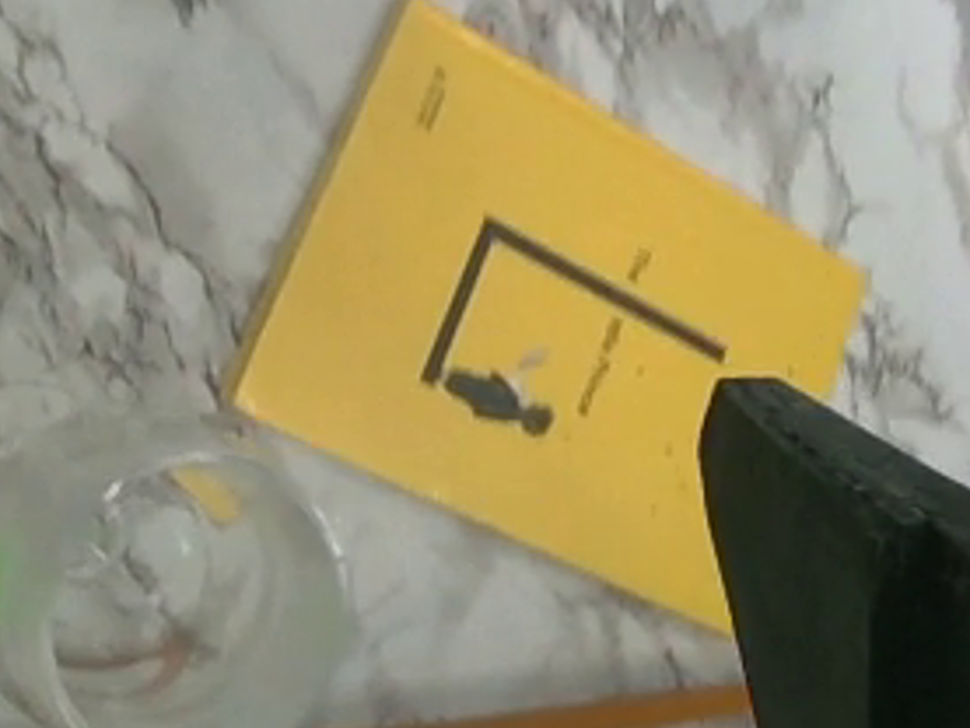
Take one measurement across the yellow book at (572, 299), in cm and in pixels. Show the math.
Real size ~ 14.5 cm
Endpoints: (471, 516), (647, 142)
Size in the image = sqrt((647 - 471)**2 + (516 - 142)**2) = 413 px
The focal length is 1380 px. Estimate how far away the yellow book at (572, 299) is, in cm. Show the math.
Distance = focal length * real size / size in the image = 1380 * 14.5 / 413 = 48.5 cm
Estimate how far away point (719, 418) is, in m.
0.145
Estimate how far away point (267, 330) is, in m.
0.432
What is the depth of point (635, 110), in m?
0.508
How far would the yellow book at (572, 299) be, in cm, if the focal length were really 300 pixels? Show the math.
Distance = focal length * real size / size in the image = 300 * 14.5 / 413 = 10.5 cm
